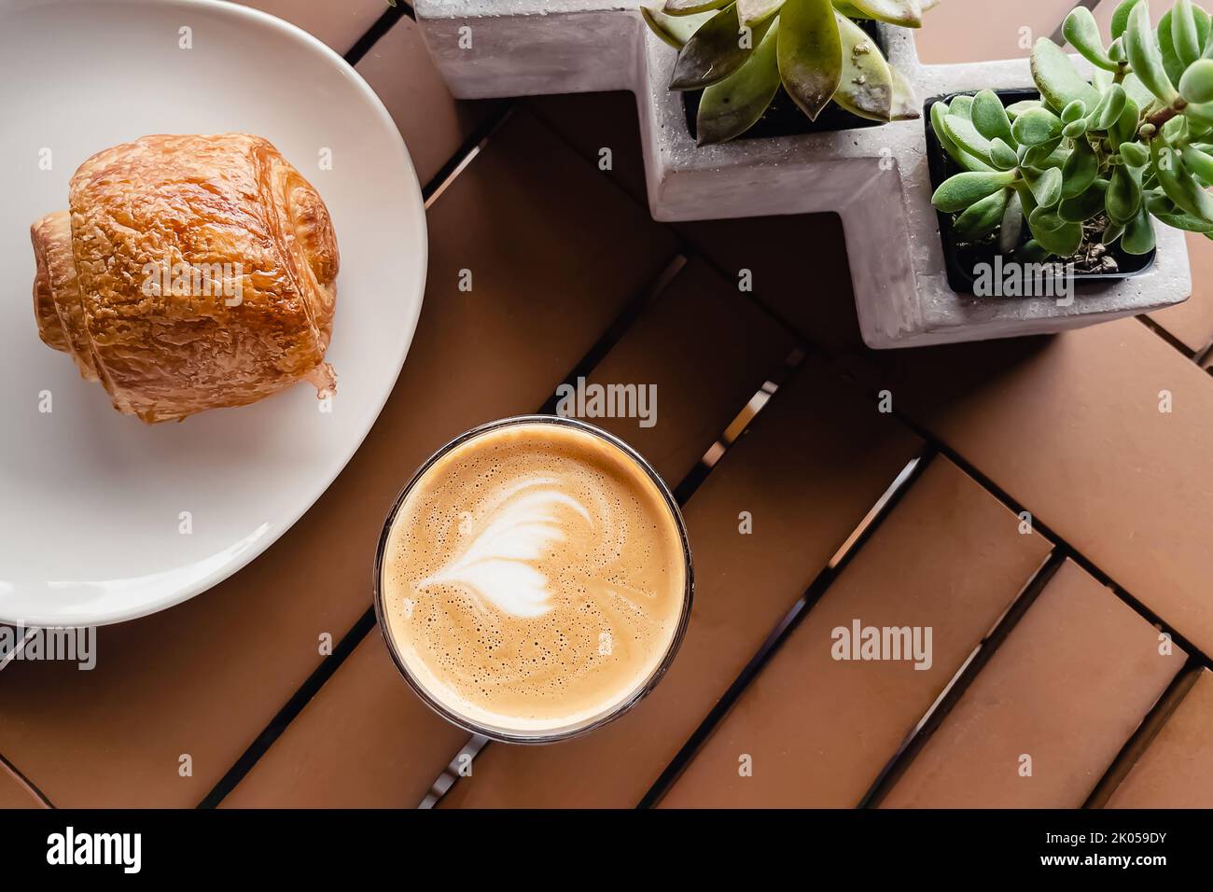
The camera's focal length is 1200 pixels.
The physical width of the glass cup comes out to 8.8 cm.
The estimated width of the black plastic pot @ column 987, row 253 is 5.9 cm.
The green succulent leaf @ column 740, row 95 has a depth from the camera of 30.3 cm.
The range from the camera to the glass cup is 33.4 cm.
